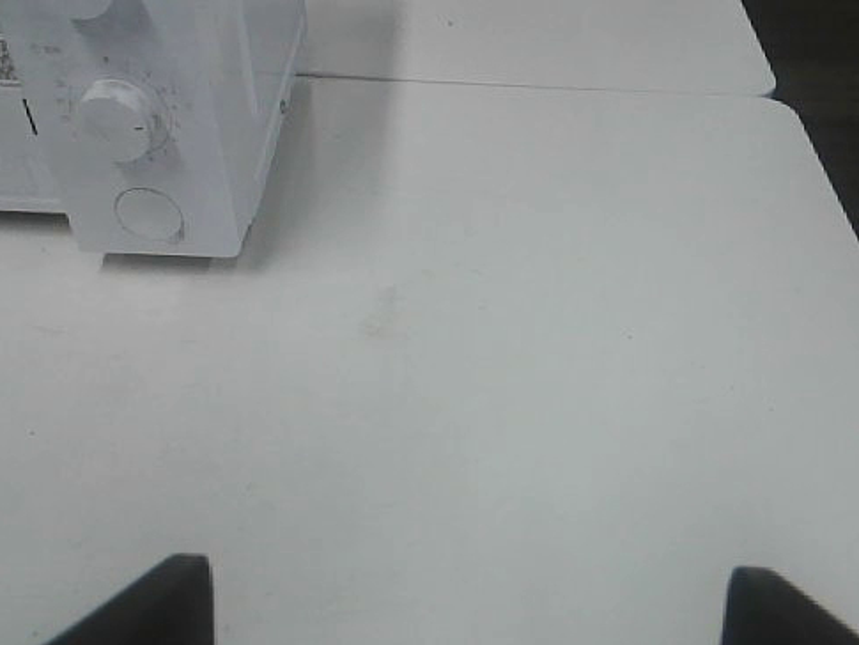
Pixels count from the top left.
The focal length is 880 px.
[request] Turned upside down by a half turn, would the image show the round button at pixel x=149, y=213 in its left half?
A. no B. yes
[reply] A. no
[request] Suppose the round button at pixel x=149, y=213 is slid to the left in the camera's view while the gripper stays still. Relative to the gripper, is the round button at pixel x=149, y=213 moving toward it or away from it?
A. away from it B. toward it
[reply] A. away from it
